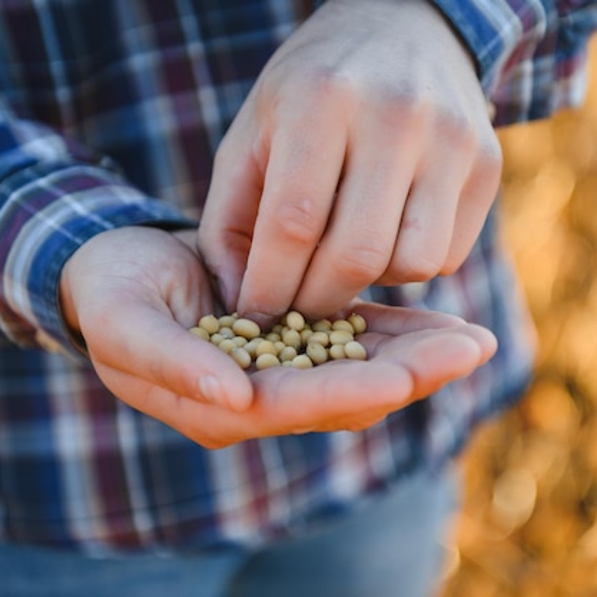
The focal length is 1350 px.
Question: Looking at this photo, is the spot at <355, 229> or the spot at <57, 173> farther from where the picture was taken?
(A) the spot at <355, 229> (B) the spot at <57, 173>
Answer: (B)

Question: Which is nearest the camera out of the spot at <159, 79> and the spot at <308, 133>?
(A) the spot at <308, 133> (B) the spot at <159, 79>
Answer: (A)

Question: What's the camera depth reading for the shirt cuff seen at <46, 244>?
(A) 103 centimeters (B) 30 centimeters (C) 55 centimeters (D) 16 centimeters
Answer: (C)

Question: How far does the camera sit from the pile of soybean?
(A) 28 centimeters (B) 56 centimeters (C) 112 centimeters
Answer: (B)

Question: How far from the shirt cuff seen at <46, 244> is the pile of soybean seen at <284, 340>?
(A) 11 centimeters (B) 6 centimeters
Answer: (A)

